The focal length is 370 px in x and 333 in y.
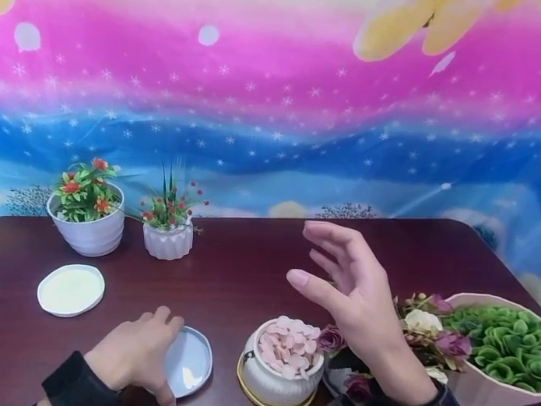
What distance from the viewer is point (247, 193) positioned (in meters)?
0.733

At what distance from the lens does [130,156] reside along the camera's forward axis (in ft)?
2.105

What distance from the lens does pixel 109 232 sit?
57.5cm

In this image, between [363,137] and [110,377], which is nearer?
[110,377]

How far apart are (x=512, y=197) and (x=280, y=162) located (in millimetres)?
469

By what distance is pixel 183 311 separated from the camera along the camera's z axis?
55.0 cm

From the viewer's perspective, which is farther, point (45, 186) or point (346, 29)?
point (45, 186)

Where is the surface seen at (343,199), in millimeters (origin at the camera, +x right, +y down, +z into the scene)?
(141, -6, 783)

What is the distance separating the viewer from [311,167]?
721mm

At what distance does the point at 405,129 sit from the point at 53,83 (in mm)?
586

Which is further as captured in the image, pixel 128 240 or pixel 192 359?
pixel 128 240

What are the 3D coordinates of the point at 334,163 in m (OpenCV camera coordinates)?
(0.114, -0.081, 0.723)

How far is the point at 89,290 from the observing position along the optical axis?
0.534 metres

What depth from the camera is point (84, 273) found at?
0.552 m

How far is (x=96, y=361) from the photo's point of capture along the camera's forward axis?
1.126 ft

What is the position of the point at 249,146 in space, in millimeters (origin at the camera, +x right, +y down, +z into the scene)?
(-38, -108, 644)

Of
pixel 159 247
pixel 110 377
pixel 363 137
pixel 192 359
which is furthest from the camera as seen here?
pixel 363 137

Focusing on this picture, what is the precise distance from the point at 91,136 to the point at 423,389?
0.578m

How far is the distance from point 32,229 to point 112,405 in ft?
1.656

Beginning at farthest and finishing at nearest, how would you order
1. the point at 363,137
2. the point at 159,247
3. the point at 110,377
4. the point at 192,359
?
the point at 363,137 → the point at 159,247 → the point at 192,359 → the point at 110,377

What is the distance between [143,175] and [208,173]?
0.124 m

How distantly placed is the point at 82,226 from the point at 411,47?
54.3 cm

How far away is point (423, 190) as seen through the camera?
78.4 cm
